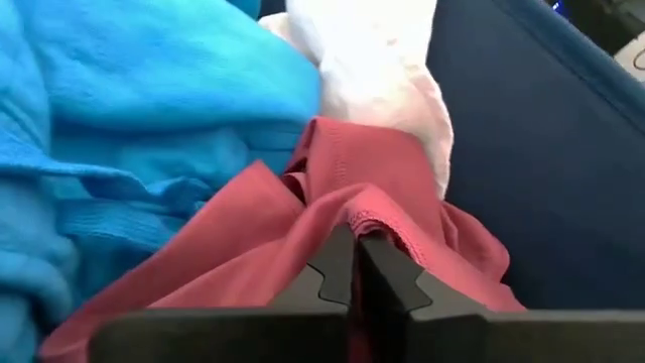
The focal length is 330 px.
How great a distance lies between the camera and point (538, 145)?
0.133 metres

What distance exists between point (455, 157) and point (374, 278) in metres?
0.103

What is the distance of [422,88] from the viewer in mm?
125

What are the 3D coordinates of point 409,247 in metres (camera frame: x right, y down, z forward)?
(0.024, 0.018, 0.091)

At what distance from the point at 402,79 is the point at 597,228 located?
94 mm

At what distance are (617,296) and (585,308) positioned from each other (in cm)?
1.3

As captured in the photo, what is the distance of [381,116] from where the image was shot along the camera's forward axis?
12.6 centimetres

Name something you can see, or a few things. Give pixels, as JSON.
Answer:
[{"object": "maroon garment", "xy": [303, 216]}]

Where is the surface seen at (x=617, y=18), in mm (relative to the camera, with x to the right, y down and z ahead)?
(1479, -831, 1631)

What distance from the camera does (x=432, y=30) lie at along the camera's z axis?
15.0cm

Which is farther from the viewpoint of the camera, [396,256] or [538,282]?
[538,282]

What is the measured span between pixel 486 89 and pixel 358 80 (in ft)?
0.190

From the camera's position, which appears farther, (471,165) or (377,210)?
(471,165)

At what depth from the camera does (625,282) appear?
121 millimetres

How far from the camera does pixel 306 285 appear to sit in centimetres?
6.5

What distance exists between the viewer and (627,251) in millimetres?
119

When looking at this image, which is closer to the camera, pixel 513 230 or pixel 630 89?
pixel 630 89

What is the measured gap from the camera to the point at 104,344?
0.117 ft
